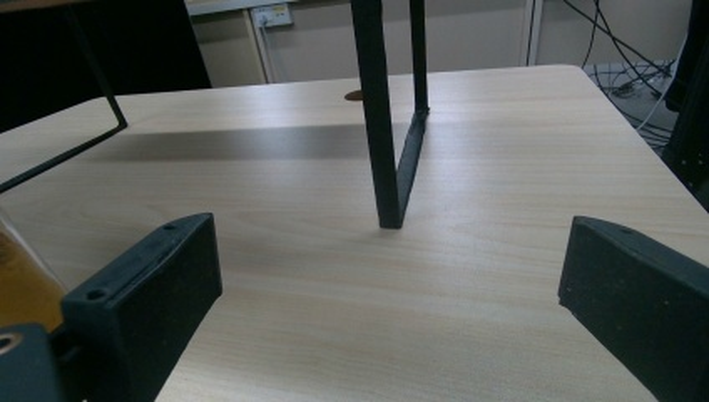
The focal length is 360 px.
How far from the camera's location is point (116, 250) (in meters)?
0.22

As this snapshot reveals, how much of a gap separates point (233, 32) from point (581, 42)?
1.29 metres

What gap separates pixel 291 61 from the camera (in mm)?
1432

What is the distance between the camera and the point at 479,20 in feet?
4.36

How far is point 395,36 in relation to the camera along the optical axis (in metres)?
1.45

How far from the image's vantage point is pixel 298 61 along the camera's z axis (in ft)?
4.68

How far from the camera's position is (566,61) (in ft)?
4.30

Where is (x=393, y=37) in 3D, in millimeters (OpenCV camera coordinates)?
(159, -653, 1455)

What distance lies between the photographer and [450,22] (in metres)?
1.35

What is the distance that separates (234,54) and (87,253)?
1431 millimetres

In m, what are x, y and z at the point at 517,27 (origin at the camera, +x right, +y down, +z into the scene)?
(0.591, -0.625, 1.308)

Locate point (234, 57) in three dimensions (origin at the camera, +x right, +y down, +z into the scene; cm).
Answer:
(-48.7, -58.2, 147.8)

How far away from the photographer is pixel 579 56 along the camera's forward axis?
50.82 inches

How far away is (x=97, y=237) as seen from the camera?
0.24 metres
